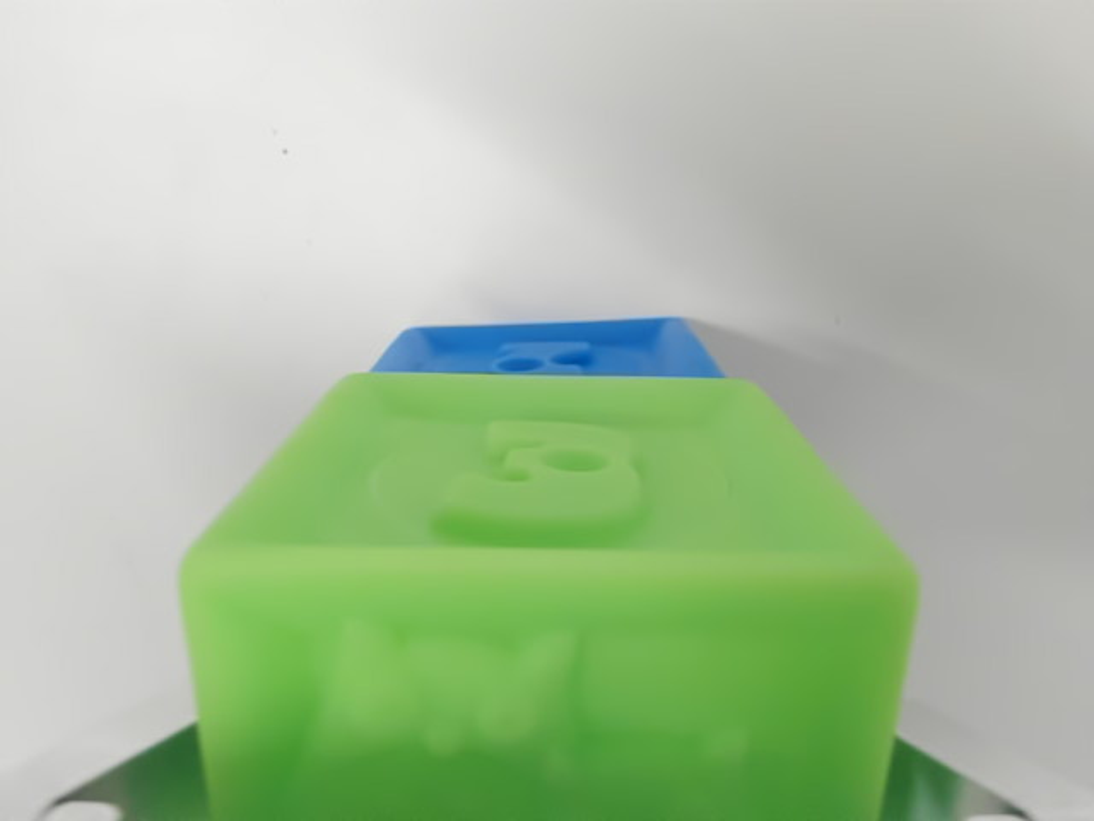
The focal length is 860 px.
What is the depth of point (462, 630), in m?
0.070
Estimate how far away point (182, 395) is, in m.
0.168
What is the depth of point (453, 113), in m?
0.154
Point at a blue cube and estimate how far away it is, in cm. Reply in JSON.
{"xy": [662, 346], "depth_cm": 15.3}
